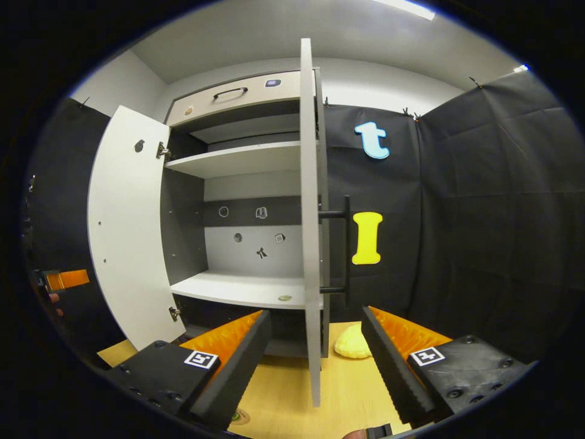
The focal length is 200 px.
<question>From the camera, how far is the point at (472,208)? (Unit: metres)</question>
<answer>About 0.609m.</answer>
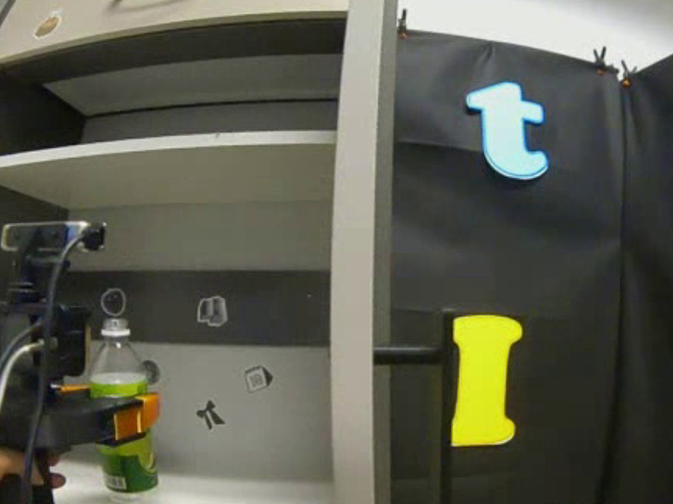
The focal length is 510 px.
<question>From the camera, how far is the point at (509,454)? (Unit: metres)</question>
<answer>About 0.975m.</answer>
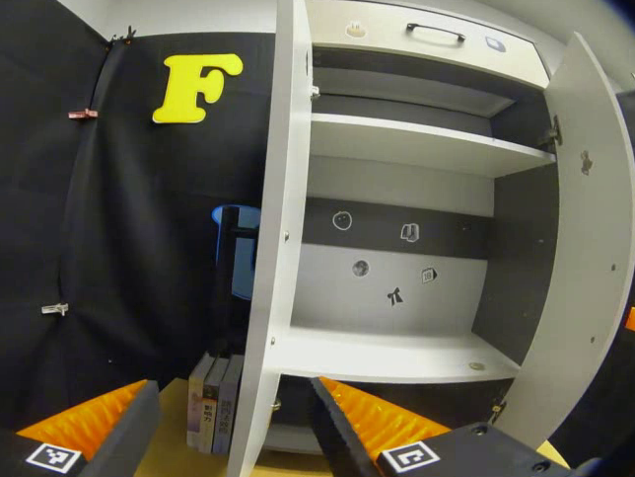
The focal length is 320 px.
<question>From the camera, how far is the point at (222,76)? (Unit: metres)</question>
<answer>About 0.902m.</answer>
